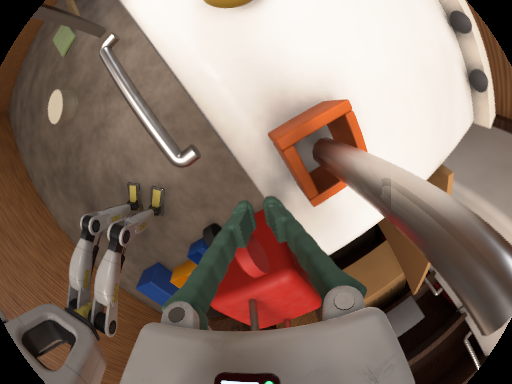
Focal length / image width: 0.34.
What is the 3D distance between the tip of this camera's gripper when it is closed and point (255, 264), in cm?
6.2

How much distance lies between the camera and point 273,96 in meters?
0.144

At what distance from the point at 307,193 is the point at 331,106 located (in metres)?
0.074

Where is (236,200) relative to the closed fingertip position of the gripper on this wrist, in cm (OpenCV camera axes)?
(-13.4, 3.6, 96.9)

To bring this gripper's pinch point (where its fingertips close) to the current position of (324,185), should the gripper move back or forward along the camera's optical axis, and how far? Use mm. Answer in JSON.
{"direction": "back", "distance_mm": 29}

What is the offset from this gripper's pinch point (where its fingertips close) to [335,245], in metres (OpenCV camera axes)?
(0.118, 0.061, 0.060)

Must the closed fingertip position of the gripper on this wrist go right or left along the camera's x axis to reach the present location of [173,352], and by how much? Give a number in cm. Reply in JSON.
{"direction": "left", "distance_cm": 3.2}

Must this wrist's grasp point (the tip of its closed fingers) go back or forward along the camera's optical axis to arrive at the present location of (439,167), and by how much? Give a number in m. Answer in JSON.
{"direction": "forward", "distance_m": 0.024}

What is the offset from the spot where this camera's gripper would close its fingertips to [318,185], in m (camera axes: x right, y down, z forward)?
(0.054, -0.027, -0.023)

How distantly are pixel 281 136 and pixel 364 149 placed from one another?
77 millimetres

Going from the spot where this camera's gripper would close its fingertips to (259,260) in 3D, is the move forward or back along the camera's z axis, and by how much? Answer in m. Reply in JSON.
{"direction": "forward", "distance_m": 0.025}

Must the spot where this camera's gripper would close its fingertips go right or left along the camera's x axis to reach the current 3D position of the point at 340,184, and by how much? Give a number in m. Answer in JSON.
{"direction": "right", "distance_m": 0.071}

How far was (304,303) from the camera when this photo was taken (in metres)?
0.725

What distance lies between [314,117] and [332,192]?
6.7 cm

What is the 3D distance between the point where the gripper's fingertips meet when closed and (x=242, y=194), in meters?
0.959

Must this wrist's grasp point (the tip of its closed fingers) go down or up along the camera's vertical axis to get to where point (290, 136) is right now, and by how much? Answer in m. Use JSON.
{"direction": "up", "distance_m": 0.061}

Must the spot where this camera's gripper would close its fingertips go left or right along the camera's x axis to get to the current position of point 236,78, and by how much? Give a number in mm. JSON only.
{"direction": "left", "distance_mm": 22}

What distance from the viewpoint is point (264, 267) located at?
0.658ft

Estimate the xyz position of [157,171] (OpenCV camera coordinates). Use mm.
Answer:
(-652, -136, 1003)

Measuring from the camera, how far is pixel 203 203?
1.133 meters
